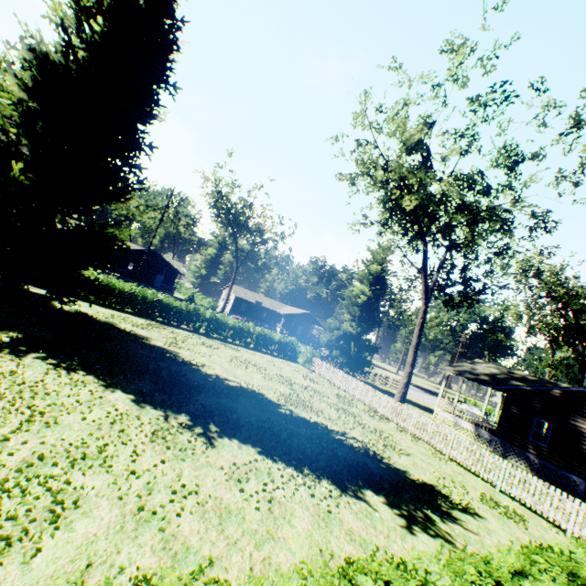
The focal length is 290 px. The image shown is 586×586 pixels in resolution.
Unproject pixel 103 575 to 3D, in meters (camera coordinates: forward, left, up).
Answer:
(3.89, 2.51, -3.75)

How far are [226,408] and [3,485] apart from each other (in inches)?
273

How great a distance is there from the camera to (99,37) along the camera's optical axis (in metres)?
13.1

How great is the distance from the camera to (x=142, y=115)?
15.5 metres

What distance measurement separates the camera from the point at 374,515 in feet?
25.1

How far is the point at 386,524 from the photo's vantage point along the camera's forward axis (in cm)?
746

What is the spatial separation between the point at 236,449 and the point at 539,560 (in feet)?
22.0

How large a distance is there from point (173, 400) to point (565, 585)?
32.4 ft

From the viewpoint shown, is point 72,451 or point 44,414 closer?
point 72,451

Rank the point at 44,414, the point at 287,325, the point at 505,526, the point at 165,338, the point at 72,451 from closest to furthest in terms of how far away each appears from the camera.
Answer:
1. the point at 72,451
2. the point at 44,414
3. the point at 505,526
4. the point at 165,338
5. the point at 287,325

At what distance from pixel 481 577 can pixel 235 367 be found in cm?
1563

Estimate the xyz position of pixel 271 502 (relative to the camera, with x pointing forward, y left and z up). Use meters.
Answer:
(6.59, 0.48, -4.71)

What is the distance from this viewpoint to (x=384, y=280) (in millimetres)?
33750

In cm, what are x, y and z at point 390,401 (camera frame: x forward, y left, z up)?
(1953, -650, -723)

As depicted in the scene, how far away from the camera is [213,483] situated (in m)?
6.54

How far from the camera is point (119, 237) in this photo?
18.0 metres

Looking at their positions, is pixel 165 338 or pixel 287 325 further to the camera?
pixel 287 325

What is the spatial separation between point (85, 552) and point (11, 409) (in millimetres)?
4255

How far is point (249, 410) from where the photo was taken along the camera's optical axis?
38.7ft

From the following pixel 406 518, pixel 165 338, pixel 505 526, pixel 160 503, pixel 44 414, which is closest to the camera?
pixel 160 503

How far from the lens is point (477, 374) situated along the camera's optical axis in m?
25.3

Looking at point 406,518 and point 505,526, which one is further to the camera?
point 505,526

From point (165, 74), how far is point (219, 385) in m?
16.2
